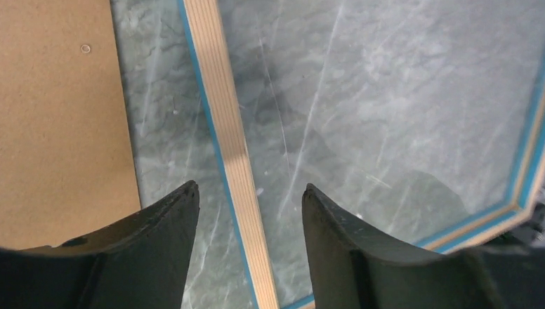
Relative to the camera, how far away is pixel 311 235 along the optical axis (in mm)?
112

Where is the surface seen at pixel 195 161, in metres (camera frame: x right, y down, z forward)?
(-0.048, 0.005, 0.189)

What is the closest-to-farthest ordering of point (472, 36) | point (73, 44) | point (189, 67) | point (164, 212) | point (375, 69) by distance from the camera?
point (164, 212) → point (73, 44) → point (189, 67) → point (375, 69) → point (472, 36)

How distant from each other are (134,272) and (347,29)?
7.24 inches

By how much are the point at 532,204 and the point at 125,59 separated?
18.26 inches

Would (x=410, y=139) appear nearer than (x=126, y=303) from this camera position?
No

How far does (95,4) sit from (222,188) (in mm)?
125

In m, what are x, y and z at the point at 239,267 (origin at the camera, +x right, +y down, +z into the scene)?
(-0.026, 0.089, 0.240)

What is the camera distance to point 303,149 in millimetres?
219

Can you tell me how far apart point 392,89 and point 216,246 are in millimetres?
176

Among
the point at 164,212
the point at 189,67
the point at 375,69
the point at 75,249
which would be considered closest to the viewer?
the point at 75,249

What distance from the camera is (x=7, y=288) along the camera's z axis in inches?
1.54

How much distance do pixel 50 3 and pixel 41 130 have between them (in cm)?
6.1

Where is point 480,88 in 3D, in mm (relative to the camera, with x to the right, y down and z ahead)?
(182, -58, 269)

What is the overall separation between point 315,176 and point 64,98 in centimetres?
16.8

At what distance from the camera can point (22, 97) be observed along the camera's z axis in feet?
0.457

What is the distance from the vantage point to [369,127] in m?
0.236

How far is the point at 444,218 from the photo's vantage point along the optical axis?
0.332 metres

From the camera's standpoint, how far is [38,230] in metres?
0.167

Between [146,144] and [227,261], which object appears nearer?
[146,144]

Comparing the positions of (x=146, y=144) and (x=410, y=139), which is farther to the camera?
(x=410, y=139)

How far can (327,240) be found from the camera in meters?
0.087

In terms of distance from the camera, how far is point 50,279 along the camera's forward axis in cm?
4.6
